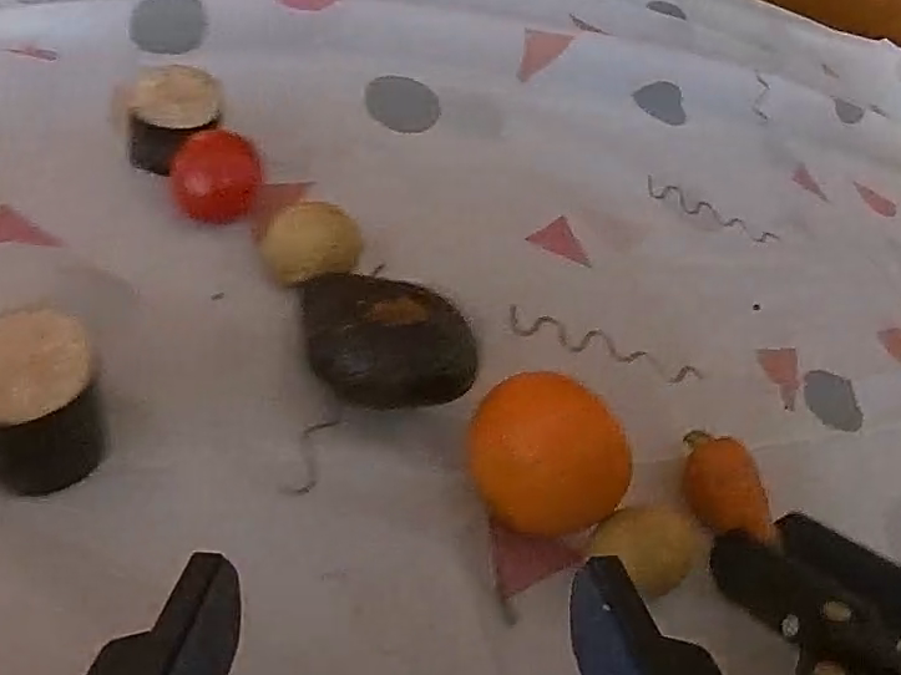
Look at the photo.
From the lens, the orange at (550, 452) is about 7 inches away.
Of the tan round fruit at (654, 542) and the red tomato, the more distant from the viewpoint is the red tomato.
